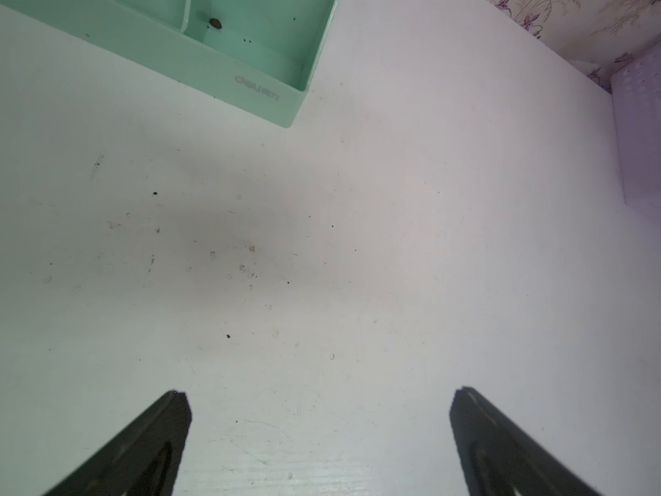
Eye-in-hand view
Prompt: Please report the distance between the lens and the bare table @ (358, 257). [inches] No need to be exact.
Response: 9 inches or so.

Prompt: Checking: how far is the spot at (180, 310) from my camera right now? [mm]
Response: It's roughly 178 millimetres from the lens.

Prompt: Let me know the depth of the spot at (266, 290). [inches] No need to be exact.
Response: 8 inches or so.

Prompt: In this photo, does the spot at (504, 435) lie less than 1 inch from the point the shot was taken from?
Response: No

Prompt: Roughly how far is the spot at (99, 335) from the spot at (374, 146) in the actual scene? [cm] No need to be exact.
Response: approx 25 centimetres

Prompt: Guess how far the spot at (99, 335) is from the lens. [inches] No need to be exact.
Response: About 6 inches.

